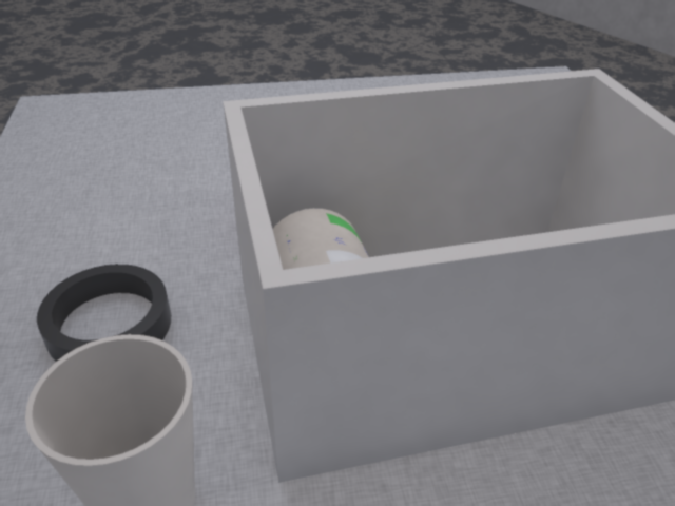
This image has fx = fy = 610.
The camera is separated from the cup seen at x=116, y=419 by 37.1 cm.
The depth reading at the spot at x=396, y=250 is 54.9 cm.
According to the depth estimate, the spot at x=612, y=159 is 47.4 cm from the camera.
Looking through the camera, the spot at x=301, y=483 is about 39.4 cm away.
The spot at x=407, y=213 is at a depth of 52.6 cm.
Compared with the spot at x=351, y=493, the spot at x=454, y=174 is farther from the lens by 12.2 cm.
